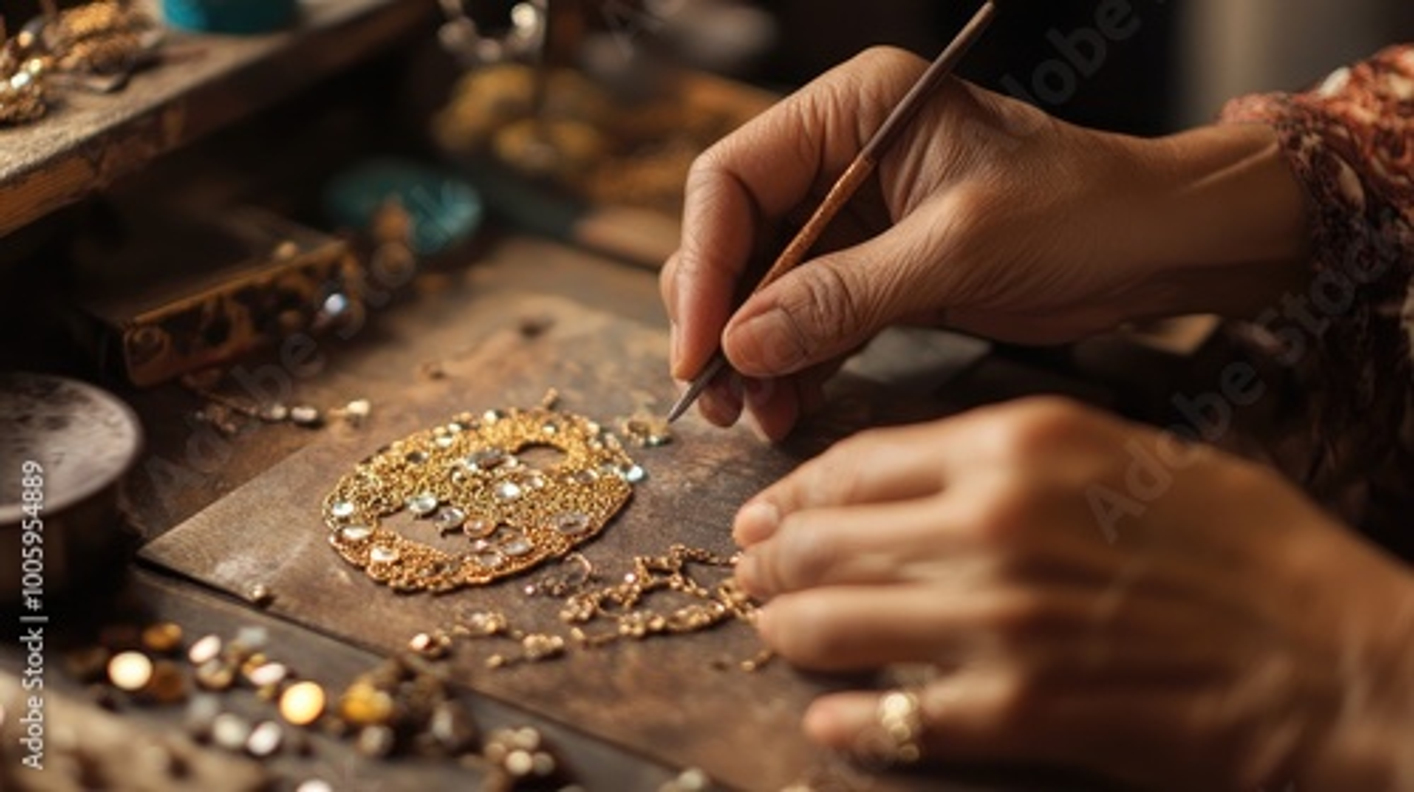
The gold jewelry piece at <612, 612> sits 72 cm from the camera.
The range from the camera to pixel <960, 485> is 65 cm.
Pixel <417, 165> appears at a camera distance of 98 cm.
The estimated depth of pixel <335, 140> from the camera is 97 cm.
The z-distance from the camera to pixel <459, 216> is 94 cm.
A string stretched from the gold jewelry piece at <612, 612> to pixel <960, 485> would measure 12 cm.
